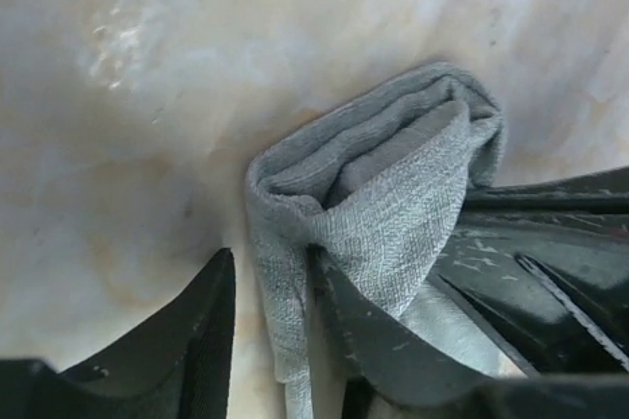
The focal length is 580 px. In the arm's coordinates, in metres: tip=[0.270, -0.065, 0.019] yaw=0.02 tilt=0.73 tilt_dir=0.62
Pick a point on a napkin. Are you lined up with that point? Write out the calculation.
Napkin: at (389, 187)
Going straight down, the gripper lands at: (269, 262)
Offset right in the picture ≈ 0.022 m
Offset up in the picture ≈ 0.022 m
Picture right, in the arm's axes = (cos(yaw), sin(yaw)) = (cos(0.02), sin(0.02)) = (1.000, 0.020)
Picture up, in the arm's axes = (-sin(yaw), cos(yaw)) = (-0.020, 1.000)
Move = offset right × picture right + offset up × picture up = 0.022 × (1.000, 0.020) + 0.022 × (-0.020, 1.000) = (0.022, 0.022) m
Goal = tip + move = (0.270, -0.065) + (0.022, 0.022) = (0.292, -0.043) m
Length of the move = √(0.022² + 0.022²) = 0.031 m
Lined up (within 0.02 m)? 0.031 ≥ 0.02, so no
